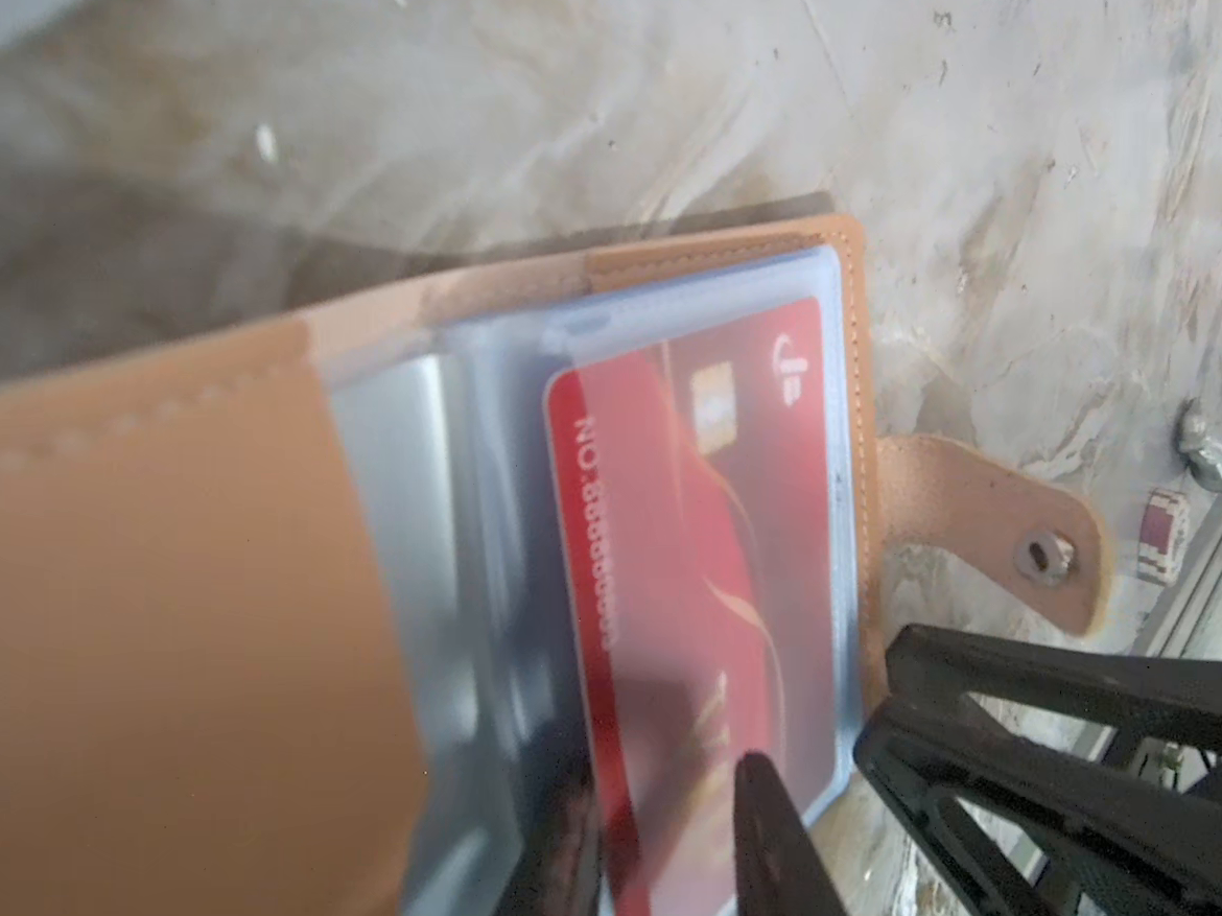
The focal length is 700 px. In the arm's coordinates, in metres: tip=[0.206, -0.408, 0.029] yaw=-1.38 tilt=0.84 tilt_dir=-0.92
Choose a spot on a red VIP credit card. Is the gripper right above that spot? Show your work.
Red VIP credit card: at (689, 425)
Going straight down, the gripper lands at: (662, 790)
Gap right in the picture: about 0.006 m
Gap up in the picture: about 0.047 m
Picture right, in the arm's axes = (cos(yaw), sin(yaw)) = (cos(-1.38), sin(-1.38)) = (0.190, -0.982)
Picture up, in the arm's axes = (-sin(yaw), cos(yaw)) = (0.982, 0.190)
Move = gap right * picture right + gap up * picture up = 0.006 * (0.190, -0.982) + 0.047 * (0.982, 0.190) = (0.047, 0.003) m
Goal = tip + move = (0.206, -0.408) + (0.047, 0.003) = (0.253, -0.405) m
Distance to move = sqrt(0.047^2 + 0.003^2) = 0.047 m
Lined up (within 0.02 m)? 0.047 >= 0.02, so no
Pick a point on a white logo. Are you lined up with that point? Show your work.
White logo: at (786, 363)
Going straight down, the gripper lands at: (662, 790)
Gap right in the picture: about 0.026 m
Gap up in the picture: about 0.053 m
Picture right, in the arm's axes = (cos(yaw), sin(yaw)) = (cos(-1.38), sin(-1.38)) = (0.190, -0.982)
Picture up, in the arm's axes = (-sin(yaw), cos(yaw)) = (0.982, 0.190)
Move = gap right * picture right + gap up * picture up = 0.026 * (0.190, -0.982) + 0.053 * (0.982, 0.190) = (0.057, -0.015) m
Goal = tip + move = (0.206, -0.408) + (0.057, -0.015) = (0.263, -0.423) m
Distance to move = sqrt(0.057^2 + (-0.015)^2) = 0.059 m
Lined up (within 0.02 m)? 0.059 >= 0.02, so no
